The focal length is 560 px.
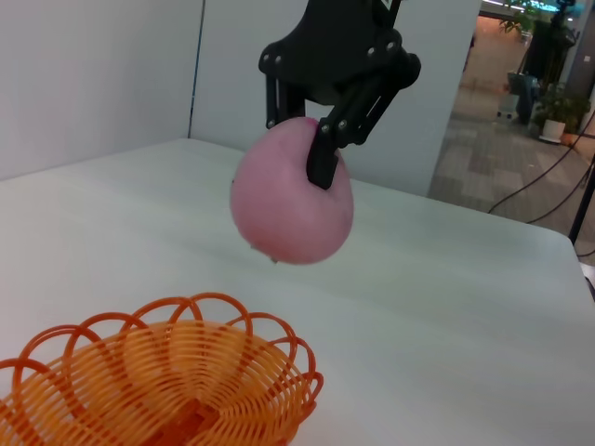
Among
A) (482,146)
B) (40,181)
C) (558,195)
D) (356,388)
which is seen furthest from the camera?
(482,146)

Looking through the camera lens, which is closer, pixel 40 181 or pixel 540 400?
pixel 540 400

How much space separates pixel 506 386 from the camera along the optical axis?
36.5 cm

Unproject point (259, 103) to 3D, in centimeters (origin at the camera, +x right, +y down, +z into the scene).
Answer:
(-4.7, -18.2, 84.5)

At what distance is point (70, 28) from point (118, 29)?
8.2cm

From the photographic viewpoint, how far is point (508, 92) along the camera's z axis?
14.490ft

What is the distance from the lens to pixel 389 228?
62.3 cm

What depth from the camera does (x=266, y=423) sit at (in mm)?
265

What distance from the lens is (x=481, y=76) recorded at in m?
4.402

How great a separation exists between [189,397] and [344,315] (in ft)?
0.537

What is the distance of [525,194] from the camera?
319.7cm

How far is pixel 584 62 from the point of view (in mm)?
4273

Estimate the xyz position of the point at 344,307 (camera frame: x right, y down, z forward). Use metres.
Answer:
(0.040, 0.062, 0.429)

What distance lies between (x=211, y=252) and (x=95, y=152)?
278 mm

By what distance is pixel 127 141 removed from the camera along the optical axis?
732 mm

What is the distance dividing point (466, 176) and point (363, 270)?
3.020 metres

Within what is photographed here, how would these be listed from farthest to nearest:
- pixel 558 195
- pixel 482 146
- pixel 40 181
pixel 482 146 > pixel 558 195 > pixel 40 181

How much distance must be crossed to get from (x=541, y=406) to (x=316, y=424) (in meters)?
0.149

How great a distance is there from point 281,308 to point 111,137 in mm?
393

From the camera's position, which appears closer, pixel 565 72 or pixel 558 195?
pixel 558 195

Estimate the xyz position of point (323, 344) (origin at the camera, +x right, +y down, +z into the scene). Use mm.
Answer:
(22, 79, 375)

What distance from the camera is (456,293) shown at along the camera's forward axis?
1.608 ft

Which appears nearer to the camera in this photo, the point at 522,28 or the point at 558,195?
the point at 558,195
